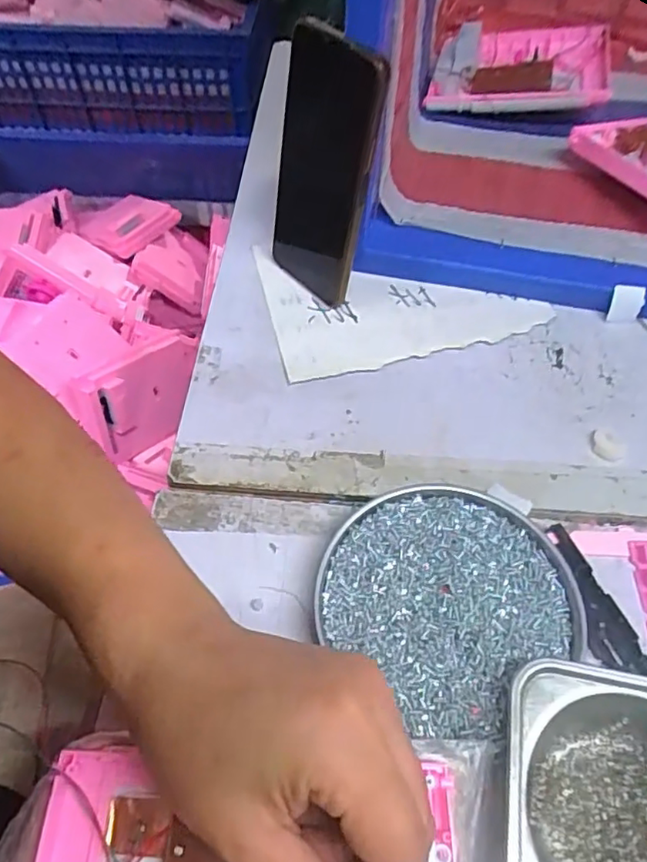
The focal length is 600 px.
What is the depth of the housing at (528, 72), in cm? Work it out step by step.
Edge pixels: (434, 67), (610, 67)
Actual size ≈ 16.7 cm
Size in pixels = 610 - 434 = 176 px
Distance = focal length × actual size / size in pixels = 600 × 16.7 / 176 = 56.9 cm
